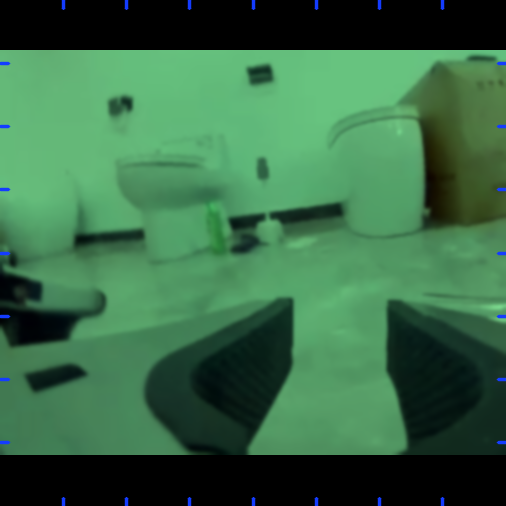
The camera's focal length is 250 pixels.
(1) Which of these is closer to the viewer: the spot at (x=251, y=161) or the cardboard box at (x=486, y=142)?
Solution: the cardboard box at (x=486, y=142)
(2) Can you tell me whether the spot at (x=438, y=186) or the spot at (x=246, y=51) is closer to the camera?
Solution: the spot at (x=438, y=186)
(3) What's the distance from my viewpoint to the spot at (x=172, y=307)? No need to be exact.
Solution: 615 millimeters
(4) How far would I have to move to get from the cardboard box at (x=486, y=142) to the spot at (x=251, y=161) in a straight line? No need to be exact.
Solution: 1400 millimeters
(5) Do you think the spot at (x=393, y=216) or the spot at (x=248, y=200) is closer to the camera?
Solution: the spot at (x=393, y=216)
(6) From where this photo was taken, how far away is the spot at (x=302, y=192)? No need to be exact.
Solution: 1620 millimeters
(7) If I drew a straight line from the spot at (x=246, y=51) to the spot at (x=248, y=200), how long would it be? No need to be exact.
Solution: 1103 millimeters
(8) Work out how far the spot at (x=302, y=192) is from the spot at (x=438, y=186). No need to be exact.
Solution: 938 millimeters
